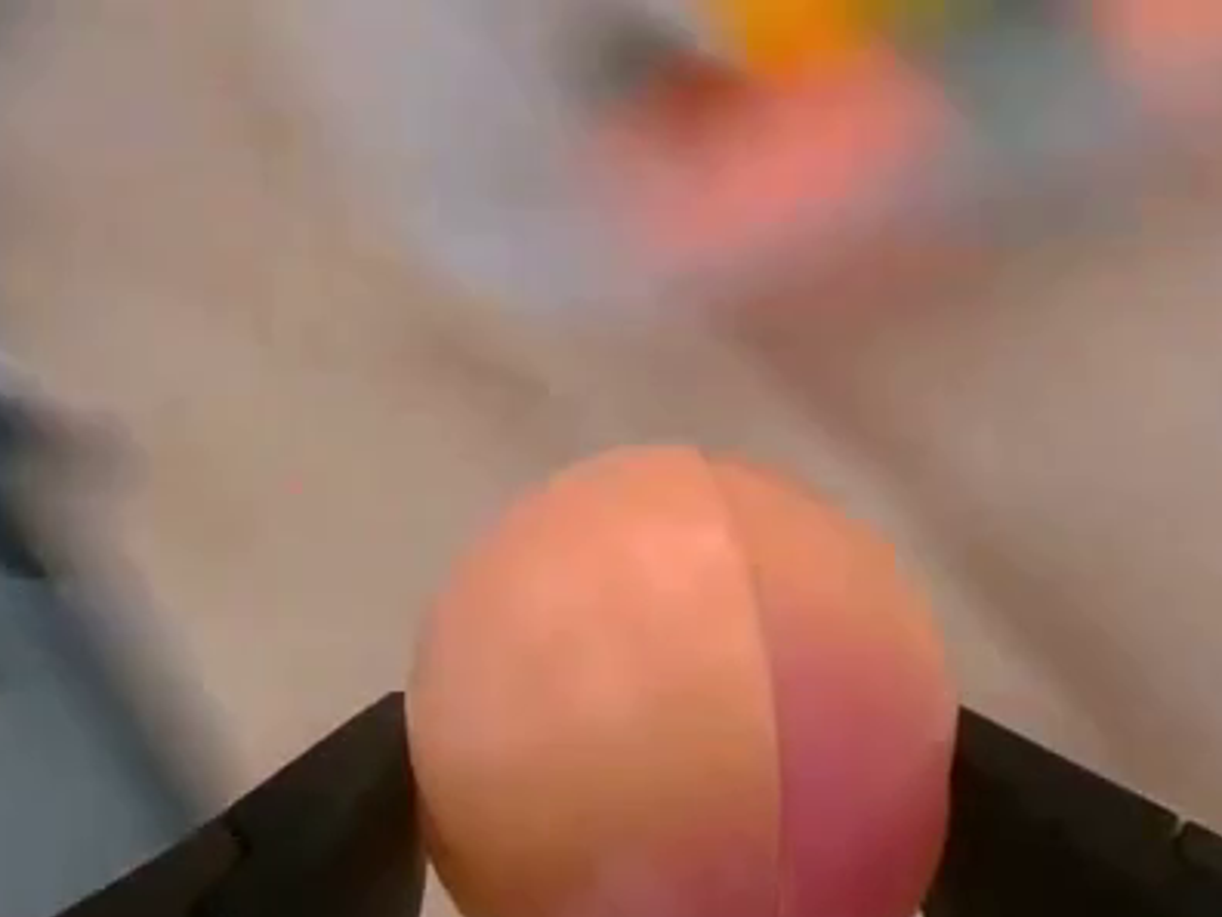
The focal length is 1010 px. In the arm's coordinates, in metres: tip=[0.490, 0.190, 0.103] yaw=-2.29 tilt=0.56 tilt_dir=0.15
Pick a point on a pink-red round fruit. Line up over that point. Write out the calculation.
Pink-red round fruit: at (674, 727)
Where the gripper would land: (692, 733)
Offset right in the image: about 0.010 m
Offset up in the image: about 0.006 m
Image right, in the arm's axes = (cos(yaw), sin(yaw)) = (cos(-2.29), sin(-2.29)) = (-0.659, -0.752)
Image up, in the arm's axes = (-sin(yaw), cos(yaw)) = (0.752, -0.659)
Move = offset right * image right + offset up * image up = 0.010 * (-0.659, -0.752) + 0.006 * (0.752, -0.659) = (-0.002, -0.011) m
Target = tip + move = (0.490, 0.190) + (-0.002, -0.011) = (0.488, 0.179) m
Distance to move = sqrt((-0.002)^2 + (-0.011)^2) = 0.011 m
Lined up before moving (within 0.02 m)? 0.011 < 0.02, so yes
